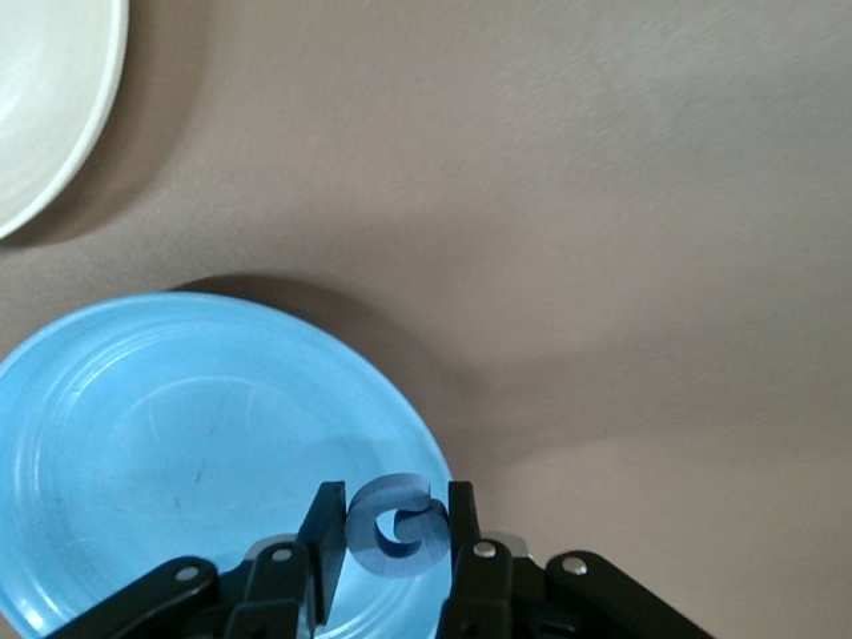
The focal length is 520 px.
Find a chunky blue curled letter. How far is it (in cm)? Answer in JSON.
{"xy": [421, 529], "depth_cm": 15.2}
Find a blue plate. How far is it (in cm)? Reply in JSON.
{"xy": [176, 425], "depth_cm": 21.1}
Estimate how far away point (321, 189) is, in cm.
18.9
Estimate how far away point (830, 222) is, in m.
0.182
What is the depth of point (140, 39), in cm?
17.9
